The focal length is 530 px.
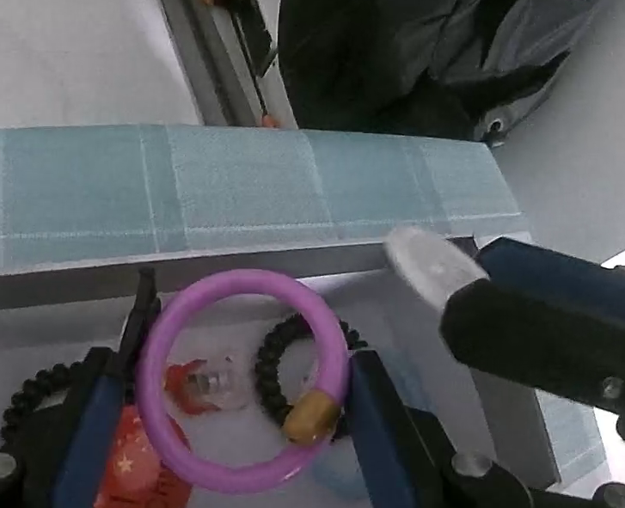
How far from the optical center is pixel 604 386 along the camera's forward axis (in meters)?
0.091

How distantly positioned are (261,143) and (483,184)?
147 millimetres

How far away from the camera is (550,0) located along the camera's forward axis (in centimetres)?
31.0

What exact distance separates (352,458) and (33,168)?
16.6 centimetres

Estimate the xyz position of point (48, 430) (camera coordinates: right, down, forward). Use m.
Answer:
(-0.045, 0.032, 0.081)

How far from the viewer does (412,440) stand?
0.293ft

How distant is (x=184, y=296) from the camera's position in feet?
0.386

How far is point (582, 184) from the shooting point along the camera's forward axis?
0.398 metres

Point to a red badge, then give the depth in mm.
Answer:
[137, 474], 141 mm

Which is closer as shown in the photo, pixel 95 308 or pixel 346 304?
pixel 95 308

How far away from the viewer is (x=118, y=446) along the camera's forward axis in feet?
0.465

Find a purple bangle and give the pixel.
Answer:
[245,287]

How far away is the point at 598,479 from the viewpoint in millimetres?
255

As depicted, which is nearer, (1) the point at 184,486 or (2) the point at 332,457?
(1) the point at 184,486

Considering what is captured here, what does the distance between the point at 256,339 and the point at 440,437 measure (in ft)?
0.369

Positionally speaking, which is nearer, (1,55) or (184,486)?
(184,486)

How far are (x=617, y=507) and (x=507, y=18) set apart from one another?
0.338 meters

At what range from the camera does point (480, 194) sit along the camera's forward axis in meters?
0.306

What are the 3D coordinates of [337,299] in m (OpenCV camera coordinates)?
(0.010, 0.018, 0.208)
